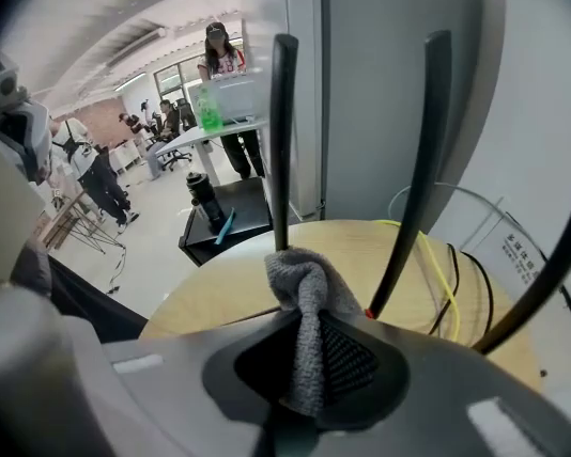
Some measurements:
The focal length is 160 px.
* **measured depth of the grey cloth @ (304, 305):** 9.7 centimetres
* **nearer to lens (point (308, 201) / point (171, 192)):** point (308, 201)
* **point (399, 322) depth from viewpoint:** 13.4 centimetres
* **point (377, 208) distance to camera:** 40.2 centimetres
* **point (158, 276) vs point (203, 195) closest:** point (203, 195)
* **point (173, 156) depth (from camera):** 338.5 centimetres
